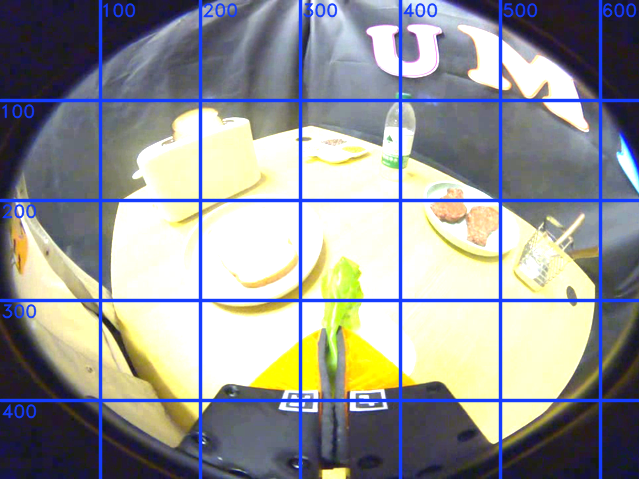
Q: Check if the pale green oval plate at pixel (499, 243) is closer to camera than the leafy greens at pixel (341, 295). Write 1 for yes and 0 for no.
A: 0
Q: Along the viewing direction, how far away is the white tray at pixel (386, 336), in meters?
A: 0.217 metres or so.
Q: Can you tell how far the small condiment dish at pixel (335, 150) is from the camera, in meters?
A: Roughly 0.534 metres from the viewpoint.
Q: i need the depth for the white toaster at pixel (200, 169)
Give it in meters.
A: About 0.318 metres from the camera.
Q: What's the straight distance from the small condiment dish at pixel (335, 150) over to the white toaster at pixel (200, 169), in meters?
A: They're about 0.353 metres apart.
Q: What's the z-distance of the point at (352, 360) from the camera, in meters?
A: Estimated at 0.094 metres.
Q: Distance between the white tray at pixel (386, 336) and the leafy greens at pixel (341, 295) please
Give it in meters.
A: Roughly 0.127 metres.
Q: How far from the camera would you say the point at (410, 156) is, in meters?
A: I'd say 0.632 metres.
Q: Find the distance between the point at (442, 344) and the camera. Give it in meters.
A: That's 0.204 metres.
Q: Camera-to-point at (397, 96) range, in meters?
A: The depth is 0.307 metres.
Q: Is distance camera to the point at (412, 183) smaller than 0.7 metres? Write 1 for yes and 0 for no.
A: 1
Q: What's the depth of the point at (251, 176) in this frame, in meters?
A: The point at (251, 176) sits about 0.406 metres away.
